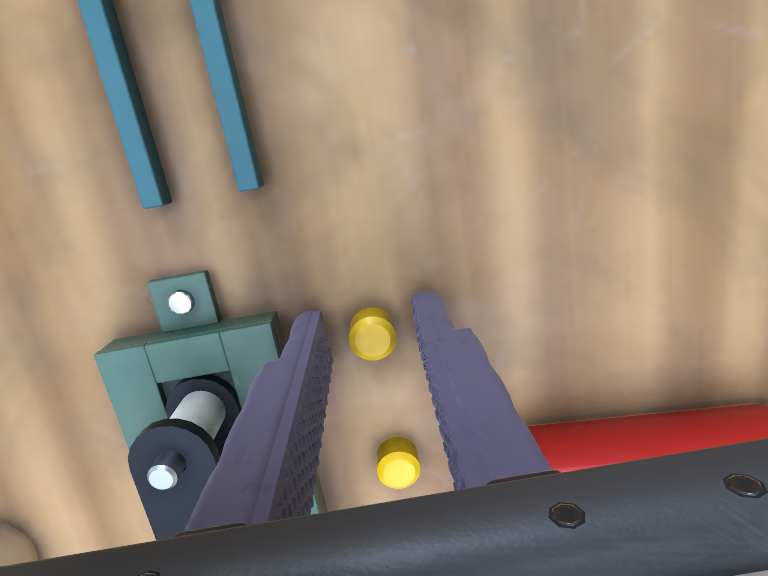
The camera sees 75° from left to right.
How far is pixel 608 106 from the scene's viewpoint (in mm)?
188

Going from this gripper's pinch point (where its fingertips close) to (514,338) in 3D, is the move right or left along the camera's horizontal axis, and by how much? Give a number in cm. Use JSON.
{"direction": "right", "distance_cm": 6.1}

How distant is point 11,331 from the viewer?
0.20 meters

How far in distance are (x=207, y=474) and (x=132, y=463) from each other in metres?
0.03

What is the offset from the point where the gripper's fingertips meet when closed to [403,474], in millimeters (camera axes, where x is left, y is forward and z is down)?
(-14, 8, 64)

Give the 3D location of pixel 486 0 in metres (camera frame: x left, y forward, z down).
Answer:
(-0.036, 0.176, -0.102)

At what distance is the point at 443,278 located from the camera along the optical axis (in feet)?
0.67

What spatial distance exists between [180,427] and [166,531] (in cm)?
4.3

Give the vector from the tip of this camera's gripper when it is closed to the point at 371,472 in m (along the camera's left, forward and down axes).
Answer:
(0.000, 0.023, 0.069)

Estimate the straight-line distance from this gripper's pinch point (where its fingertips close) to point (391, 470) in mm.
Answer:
63

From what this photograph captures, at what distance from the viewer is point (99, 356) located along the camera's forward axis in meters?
0.19

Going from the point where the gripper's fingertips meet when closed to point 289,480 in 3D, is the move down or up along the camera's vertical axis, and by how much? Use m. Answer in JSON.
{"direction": "down", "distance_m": 0.026}

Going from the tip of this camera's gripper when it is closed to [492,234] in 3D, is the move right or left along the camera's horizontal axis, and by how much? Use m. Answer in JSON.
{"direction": "right", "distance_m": 0.049}

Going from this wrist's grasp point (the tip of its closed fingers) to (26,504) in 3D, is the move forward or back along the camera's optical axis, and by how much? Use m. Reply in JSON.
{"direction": "forward", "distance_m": 0.021}

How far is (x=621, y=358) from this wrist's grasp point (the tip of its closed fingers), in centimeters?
11.1

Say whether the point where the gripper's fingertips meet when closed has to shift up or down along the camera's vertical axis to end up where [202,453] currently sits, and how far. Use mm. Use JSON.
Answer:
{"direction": "down", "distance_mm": 39}

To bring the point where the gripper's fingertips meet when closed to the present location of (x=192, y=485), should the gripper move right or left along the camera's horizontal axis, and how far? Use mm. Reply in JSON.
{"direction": "left", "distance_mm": 60}

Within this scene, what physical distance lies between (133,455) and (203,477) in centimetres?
2.4

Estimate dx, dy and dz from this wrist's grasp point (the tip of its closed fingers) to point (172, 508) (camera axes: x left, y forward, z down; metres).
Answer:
(0.068, -0.035, 0.060)

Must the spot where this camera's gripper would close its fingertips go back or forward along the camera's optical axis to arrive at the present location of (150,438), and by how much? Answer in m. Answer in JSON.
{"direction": "back", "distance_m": 0.043}
